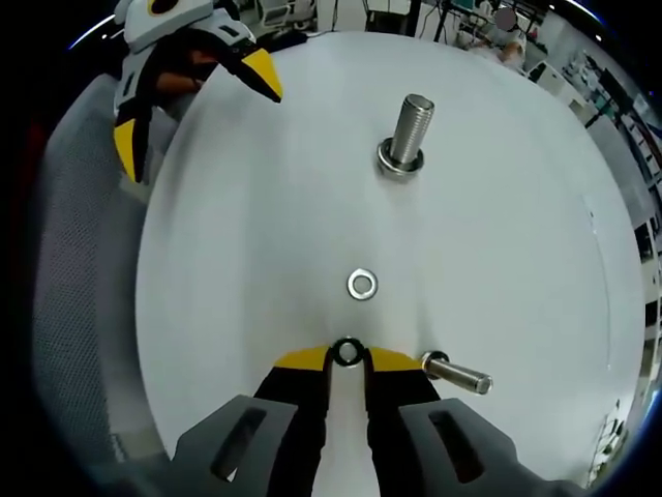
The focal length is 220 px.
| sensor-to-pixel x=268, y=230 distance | 144 mm |
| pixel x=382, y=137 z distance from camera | 171 mm |
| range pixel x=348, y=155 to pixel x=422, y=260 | 99 mm |
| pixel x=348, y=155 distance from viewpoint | 163 mm |
